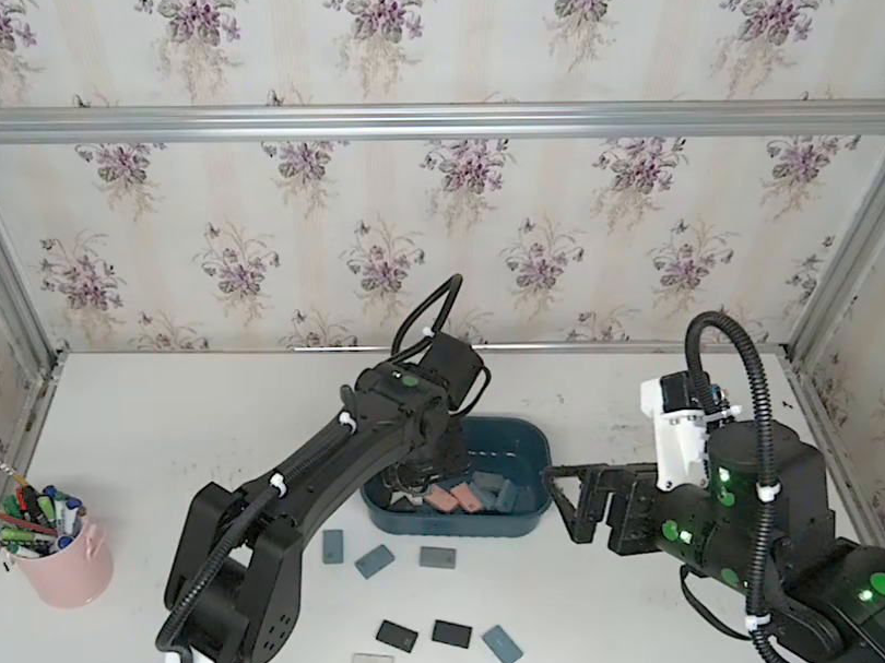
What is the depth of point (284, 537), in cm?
58.5
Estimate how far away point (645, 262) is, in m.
1.164
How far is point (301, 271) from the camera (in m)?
1.152
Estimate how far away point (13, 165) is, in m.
1.013
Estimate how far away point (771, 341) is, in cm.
126.1
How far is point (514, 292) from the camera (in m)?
1.197
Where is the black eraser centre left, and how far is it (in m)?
(391, 632), 0.927 m
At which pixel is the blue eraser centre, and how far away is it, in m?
(508, 652), 0.911 m
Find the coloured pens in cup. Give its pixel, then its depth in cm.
(33, 522), 90.6 cm
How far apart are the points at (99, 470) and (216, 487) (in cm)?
54.1
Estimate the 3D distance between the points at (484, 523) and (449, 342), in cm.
30.2
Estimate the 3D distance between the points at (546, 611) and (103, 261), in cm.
77.1
